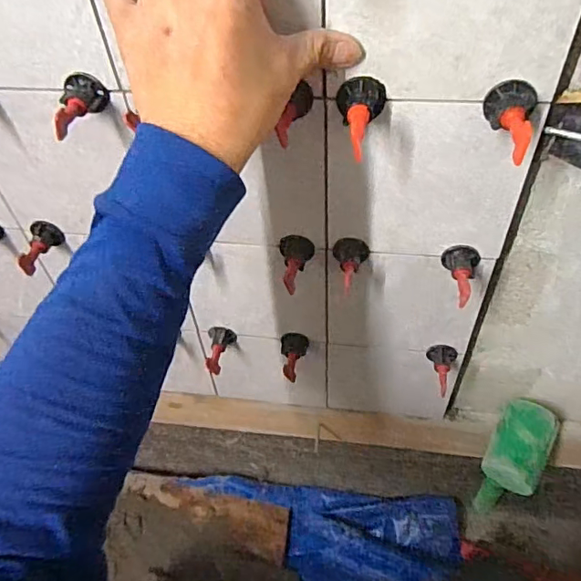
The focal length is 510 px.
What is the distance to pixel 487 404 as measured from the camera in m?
0.664

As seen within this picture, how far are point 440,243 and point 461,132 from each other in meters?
0.111

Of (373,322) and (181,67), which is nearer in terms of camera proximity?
(181,67)

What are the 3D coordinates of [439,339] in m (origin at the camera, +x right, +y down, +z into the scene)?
(0.158, 0.051, 0.547)

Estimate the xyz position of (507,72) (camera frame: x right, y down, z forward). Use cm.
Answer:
(13.8, -13.9, 31.8)

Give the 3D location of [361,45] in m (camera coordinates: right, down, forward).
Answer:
(0.045, -0.156, 0.317)

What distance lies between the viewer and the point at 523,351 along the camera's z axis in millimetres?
572

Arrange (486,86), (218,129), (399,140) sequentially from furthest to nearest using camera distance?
(399,140) > (486,86) > (218,129)

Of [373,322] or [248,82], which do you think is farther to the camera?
[373,322]

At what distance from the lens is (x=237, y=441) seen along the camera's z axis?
0.880 metres

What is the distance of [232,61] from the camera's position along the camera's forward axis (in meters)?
0.253

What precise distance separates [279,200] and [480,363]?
0.329m

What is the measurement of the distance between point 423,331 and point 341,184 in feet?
0.683

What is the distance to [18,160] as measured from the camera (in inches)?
17.37

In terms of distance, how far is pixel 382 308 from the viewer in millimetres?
520

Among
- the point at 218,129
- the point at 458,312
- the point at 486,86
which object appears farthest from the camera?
the point at 458,312

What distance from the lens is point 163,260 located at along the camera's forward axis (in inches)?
10.40

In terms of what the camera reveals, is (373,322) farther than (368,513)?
No

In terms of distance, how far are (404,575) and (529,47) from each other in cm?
86.7

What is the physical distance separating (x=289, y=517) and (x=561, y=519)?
0.478m

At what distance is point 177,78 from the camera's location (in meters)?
0.260

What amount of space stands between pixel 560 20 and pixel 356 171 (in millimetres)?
163

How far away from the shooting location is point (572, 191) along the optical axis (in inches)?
16.01
